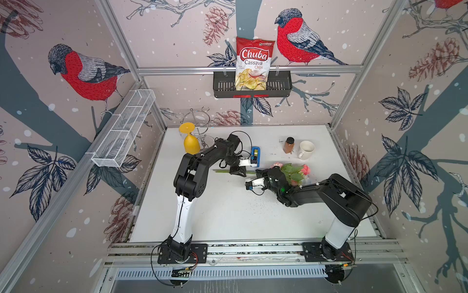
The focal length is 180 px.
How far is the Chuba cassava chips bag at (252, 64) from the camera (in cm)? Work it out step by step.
Real size ≈ 16.8 cm
Edges: (235, 63), (269, 64)
Size in the image = √((269 - 235)² + (64 - 63)²) = 34 px
Depth = focal length × real size / size in the image = 180 × 16.8 / 34 = 88.9 cm
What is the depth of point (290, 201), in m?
0.691
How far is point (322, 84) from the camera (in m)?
1.044
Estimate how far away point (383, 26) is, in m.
0.796
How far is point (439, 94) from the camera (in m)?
0.583
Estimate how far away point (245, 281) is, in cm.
69.3
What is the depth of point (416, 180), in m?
0.675
